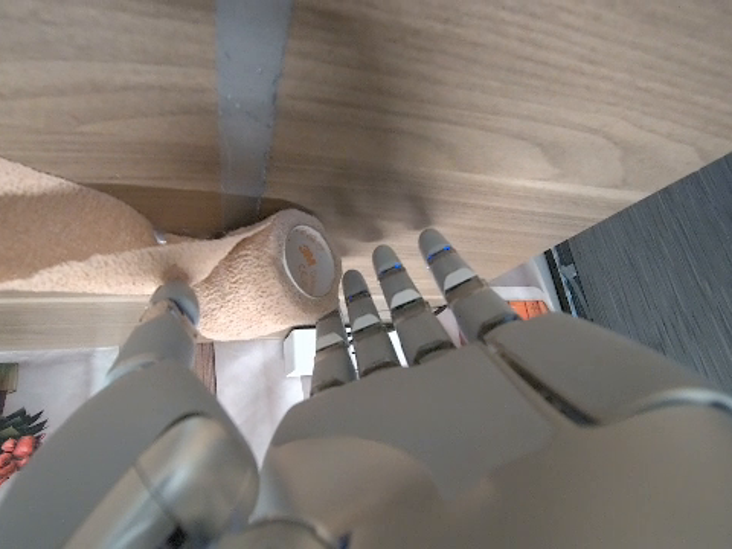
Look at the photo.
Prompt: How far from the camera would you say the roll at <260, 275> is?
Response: ~14.2 cm

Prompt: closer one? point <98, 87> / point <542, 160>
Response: point <98, 87>

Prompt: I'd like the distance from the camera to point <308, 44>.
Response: ~9.3 cm

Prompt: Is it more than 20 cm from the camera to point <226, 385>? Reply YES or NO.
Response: YES

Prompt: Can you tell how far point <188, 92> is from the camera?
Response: ~9.8 cm

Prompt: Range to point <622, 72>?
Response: ~12.3 cm

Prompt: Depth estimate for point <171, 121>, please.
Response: ~10.6 cm

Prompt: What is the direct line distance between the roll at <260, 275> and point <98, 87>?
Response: ~7.8 cm

